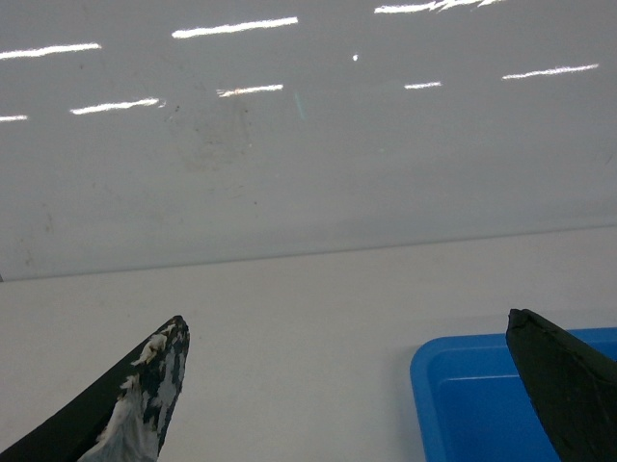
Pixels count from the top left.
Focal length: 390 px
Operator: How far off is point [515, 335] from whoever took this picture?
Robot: 95 mm.
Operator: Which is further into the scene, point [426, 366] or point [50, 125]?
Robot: Point [50, 125].
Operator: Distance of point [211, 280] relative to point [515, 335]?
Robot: 412 mm.
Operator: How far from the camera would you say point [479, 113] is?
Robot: 438 mm.
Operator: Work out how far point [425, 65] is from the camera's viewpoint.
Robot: 420 mm.
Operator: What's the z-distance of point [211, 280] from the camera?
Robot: 467 mm.
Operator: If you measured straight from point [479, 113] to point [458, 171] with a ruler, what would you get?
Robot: 69 mm.
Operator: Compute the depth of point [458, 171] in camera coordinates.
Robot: 464 mm.
